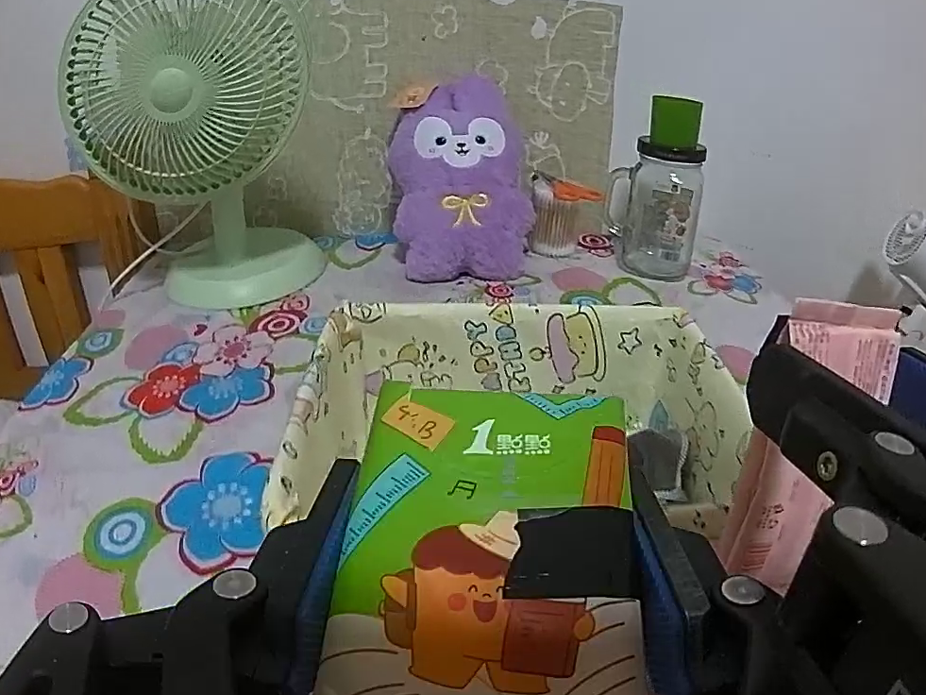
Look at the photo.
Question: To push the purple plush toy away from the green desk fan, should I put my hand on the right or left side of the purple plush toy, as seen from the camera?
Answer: Left.

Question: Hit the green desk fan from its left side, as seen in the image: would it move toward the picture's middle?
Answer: Yes.

